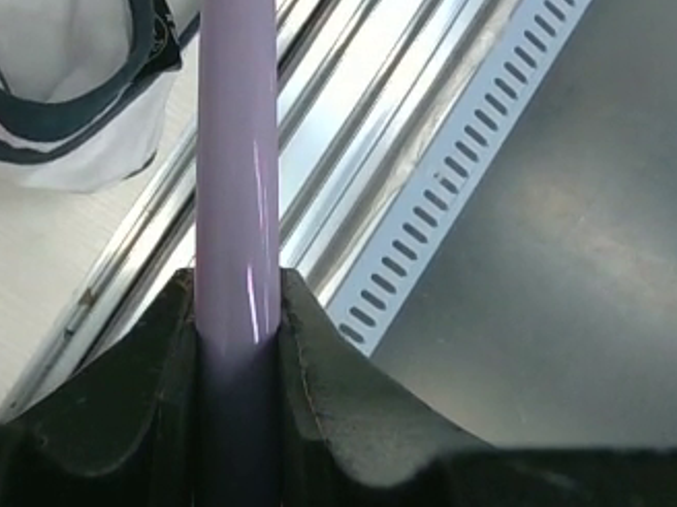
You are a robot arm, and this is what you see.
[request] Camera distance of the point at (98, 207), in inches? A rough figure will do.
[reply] 15 in
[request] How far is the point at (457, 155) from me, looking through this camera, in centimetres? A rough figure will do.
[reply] 47 cm
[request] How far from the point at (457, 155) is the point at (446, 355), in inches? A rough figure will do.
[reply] 5 in
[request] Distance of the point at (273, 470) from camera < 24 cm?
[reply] yes
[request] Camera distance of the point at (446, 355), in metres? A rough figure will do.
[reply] 0.49 m
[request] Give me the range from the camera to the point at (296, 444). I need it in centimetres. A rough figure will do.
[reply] 8 cm
